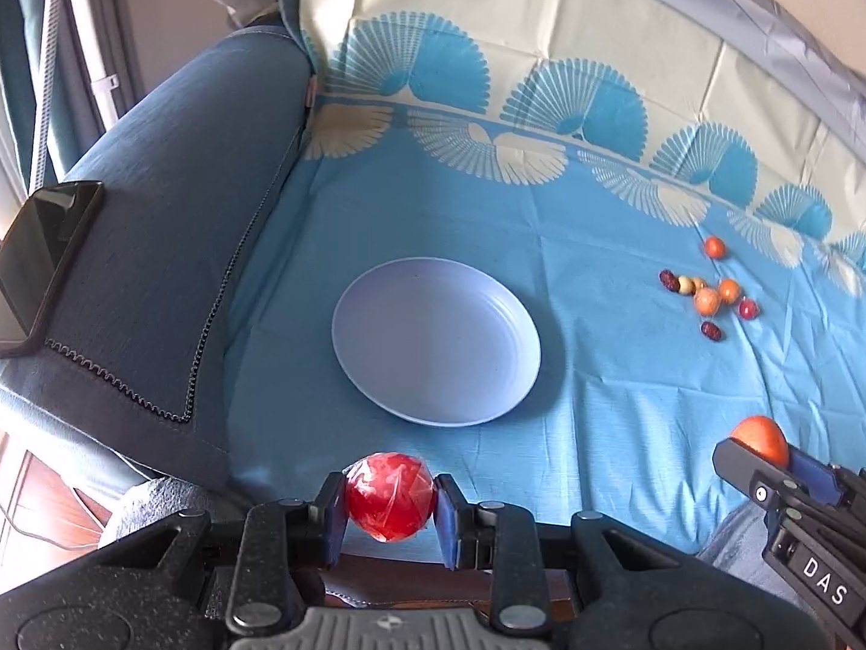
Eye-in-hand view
Suppose I mirror this picture across its horizontal axis. Would the phone then appear on the right or left?
left
Which way should the phone slide to reach the nearer side edge of the photo, right or left?
left
